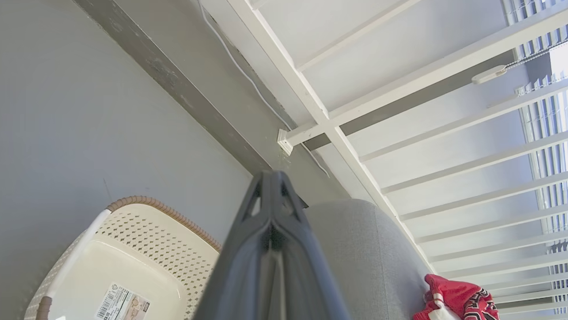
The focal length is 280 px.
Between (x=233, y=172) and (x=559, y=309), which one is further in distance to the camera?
(x=559, y=309)

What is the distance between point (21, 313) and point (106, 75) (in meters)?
0.45

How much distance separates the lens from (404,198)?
1.21m

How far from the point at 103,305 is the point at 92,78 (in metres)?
0.42

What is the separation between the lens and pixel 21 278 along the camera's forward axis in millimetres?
334

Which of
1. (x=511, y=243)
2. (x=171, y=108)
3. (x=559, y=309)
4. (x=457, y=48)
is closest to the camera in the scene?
(x=171, y=108)

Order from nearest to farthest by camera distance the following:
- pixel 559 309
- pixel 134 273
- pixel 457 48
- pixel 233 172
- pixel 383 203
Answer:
1. pixel 134 273
2. pixel 233 172
3. pixel 457 48
4. pixel 383 203
5. pixel 559 309

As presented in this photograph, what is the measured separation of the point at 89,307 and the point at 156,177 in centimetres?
26.5

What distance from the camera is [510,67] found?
825 mm

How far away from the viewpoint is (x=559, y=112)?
2.962 ft

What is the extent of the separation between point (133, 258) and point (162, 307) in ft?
0.34

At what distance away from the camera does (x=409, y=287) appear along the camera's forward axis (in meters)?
0.60

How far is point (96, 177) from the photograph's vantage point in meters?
0.47

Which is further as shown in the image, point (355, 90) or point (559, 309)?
point (559, 309)

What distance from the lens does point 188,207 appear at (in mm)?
613

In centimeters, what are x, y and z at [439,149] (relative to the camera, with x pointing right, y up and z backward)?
(58.3, 4.1, -110.6)

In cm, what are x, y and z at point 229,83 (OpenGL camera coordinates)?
(-15.7, 21.9, -80.3)

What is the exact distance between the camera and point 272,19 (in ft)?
2.95

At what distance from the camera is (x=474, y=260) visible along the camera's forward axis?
57.42 inches

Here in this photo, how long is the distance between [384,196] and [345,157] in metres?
0.26

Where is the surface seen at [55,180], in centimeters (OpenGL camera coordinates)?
(-36.3, -3.2, -41.0)

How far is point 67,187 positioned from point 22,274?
0.14 meters

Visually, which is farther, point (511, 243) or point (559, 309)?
point (559, 309)
